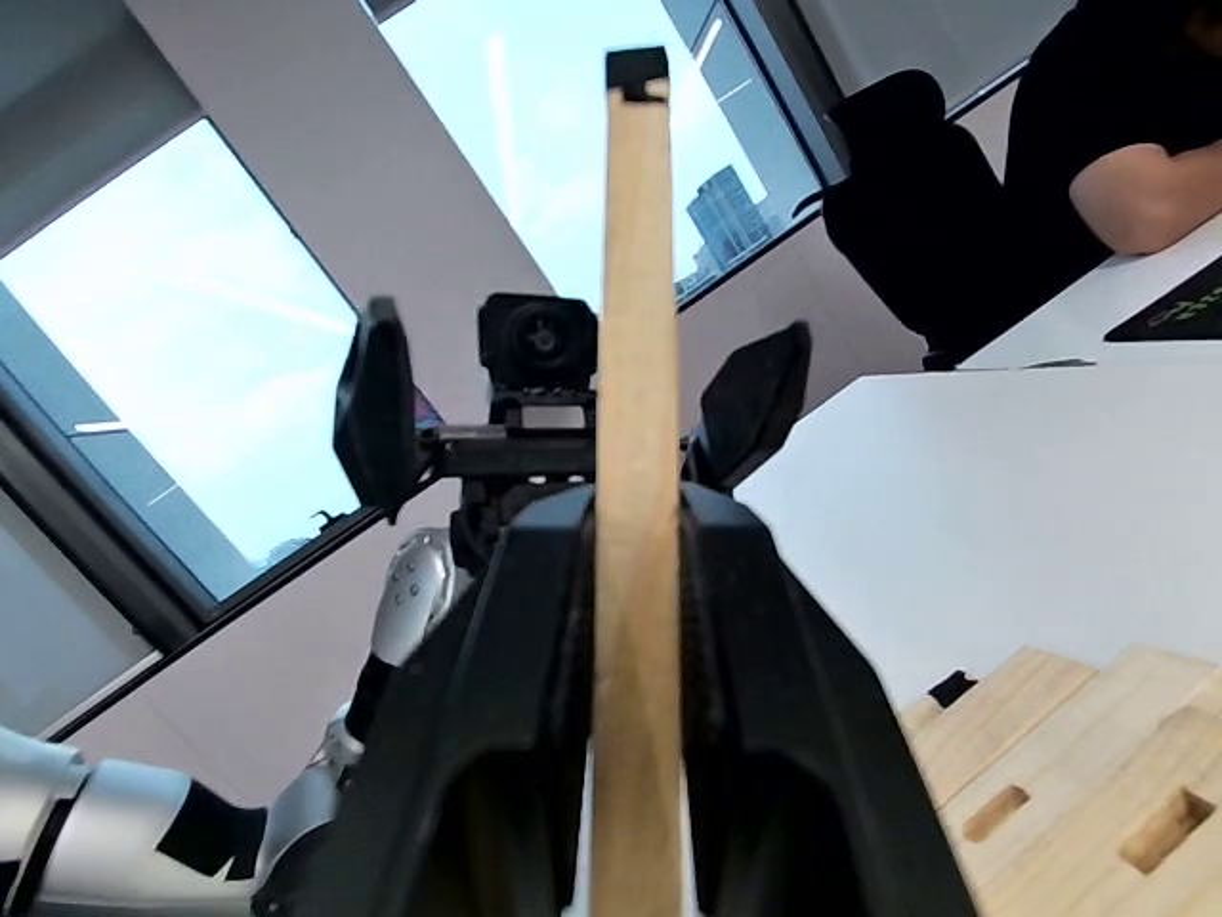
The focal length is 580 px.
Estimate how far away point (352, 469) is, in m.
0.167
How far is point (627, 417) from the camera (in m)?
0.088
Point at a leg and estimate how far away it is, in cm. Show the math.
Position in the image: (638, 287)
Endpoints: (596, 482), (678, 482)
Span in the image = 678 − 596 = 82 px
True span ≈ 1.2 cm
Distance = focal length × true span / span in the image = 580 × 1.2 / 82 = 8.5 cm
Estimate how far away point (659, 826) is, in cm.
7.5
